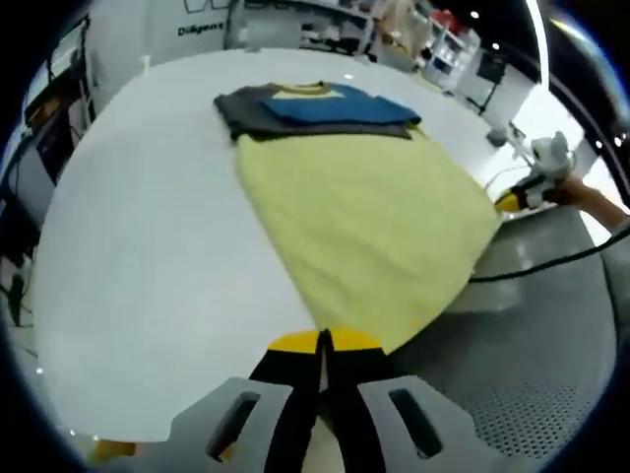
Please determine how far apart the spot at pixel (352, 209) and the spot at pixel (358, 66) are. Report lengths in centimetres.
97 cm
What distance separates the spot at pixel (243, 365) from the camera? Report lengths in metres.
0.10 m
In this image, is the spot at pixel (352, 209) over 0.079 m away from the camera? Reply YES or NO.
YES
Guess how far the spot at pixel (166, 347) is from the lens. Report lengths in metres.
0.09 m
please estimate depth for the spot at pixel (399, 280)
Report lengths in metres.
0.16 m
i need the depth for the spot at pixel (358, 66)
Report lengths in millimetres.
742 mm
